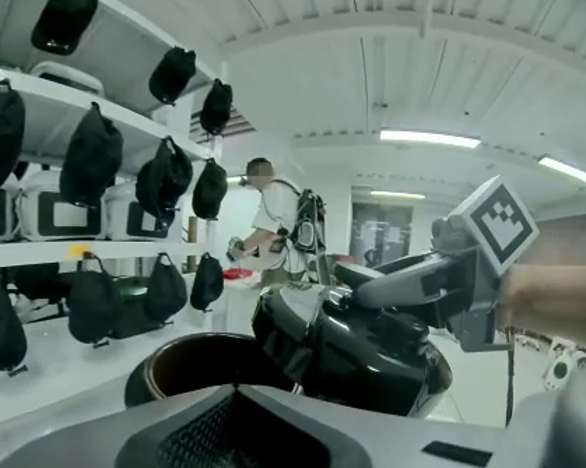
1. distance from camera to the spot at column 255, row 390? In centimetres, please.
about 8.4 centimetres
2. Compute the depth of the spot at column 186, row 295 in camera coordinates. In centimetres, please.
about 65.0 centimetres
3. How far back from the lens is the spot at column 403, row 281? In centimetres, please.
about 19.3 centimetres
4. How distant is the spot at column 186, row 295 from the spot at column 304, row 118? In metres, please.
about 3.147 metres
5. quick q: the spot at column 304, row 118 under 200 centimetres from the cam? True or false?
false
